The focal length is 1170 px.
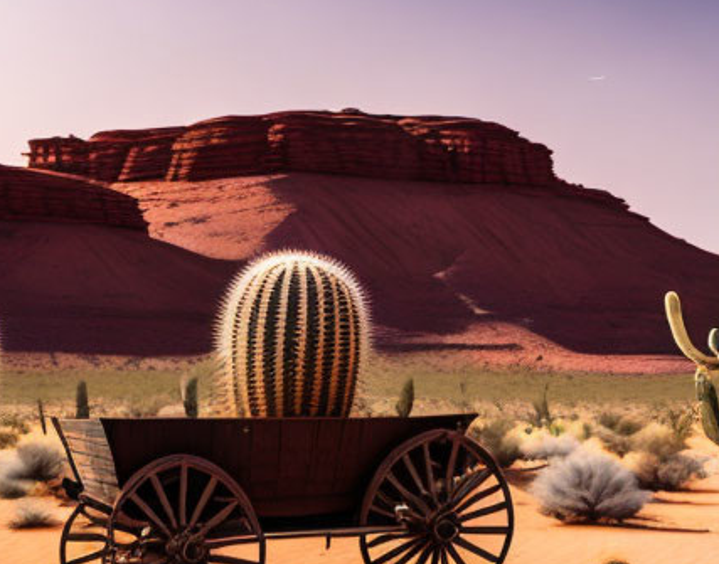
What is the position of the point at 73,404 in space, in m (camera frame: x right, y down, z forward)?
(-9.85, 4.28, 40.75)

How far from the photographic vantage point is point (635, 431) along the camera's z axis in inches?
1006

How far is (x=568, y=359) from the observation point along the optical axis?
74146mm

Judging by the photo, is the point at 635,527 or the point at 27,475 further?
the point at 27,475

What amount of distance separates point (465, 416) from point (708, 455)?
13557mm

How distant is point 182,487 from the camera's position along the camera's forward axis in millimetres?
8699

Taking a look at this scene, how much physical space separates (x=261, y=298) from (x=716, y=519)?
822cm

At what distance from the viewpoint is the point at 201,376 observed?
5536cm

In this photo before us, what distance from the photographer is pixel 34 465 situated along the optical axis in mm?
18119

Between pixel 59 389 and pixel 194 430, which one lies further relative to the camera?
pixel 59 389

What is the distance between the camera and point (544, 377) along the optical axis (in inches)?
2502

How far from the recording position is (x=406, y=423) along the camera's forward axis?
963 centimetres

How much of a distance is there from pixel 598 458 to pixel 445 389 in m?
36.8

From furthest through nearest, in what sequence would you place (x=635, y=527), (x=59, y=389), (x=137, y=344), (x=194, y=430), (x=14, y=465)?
(x=137, y=344) → (x=59, y=389) → (x=14, y=465) → (x=635, y=527) → (x=194, y=430)

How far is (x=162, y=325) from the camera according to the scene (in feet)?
241

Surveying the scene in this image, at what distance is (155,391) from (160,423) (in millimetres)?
38248

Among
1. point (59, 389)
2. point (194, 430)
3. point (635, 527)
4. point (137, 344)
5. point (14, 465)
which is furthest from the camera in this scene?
point (137, 344)

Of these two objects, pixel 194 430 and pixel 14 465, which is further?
pixel 14 465

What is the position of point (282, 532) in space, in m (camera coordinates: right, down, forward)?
(-0.61, 1.96, 9.06)

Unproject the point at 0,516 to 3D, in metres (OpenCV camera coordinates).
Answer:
(-4.71, 3.09, 15.47)

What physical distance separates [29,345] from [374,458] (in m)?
60.2

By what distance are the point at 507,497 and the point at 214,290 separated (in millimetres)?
71492

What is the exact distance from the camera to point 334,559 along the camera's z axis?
12431 millimetres
